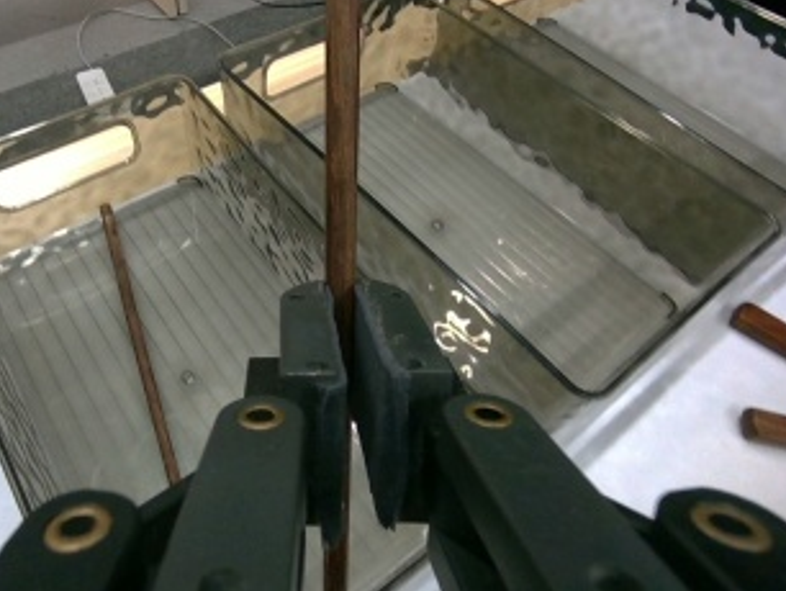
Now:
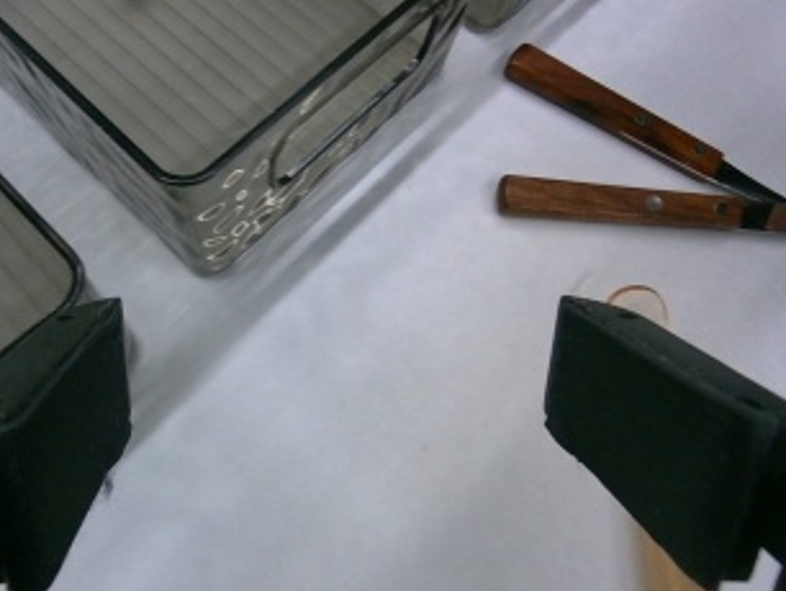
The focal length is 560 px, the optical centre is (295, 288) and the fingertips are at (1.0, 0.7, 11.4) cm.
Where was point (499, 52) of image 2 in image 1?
[721, 304]
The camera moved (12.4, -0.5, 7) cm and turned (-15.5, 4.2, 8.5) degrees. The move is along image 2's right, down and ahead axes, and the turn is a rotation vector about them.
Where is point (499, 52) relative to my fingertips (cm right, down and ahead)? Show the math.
Same point in image 1: (721, 304)
Lens distortion: small
With the camera's turn undone = (721, 304) rotated by (15.5, -4.2, -8.5) degrees = (663, 93)
Shift in x = 663 - 499 = 164 px
Pixels from centre = 663 - 295 = 368 px
Depth = (focal length · move right - pixels from centre · move ahead) / shift = (560 · 12.4 - 368 · 7) / 164 = (6944 - 2576) / 164 = 4368 / 164 = 26.6 cm
Right of the camera = (x - centre x) · depth / focal length = (499 - 295) · 26.6 / 560 = 9.7 cm
Down from the camera = (y - centre y) · depth / focal length = (52 - 288) · 26.6 / 560 = -11.2 cm
From the fingertips = (right, down, depth) - fingertips = (9.7, -11.2, 26.6) - (1.0, 0.7, 11.4) = (8.7, -11.9, 15.2) cm
Would closing now pinch that exact spot? no
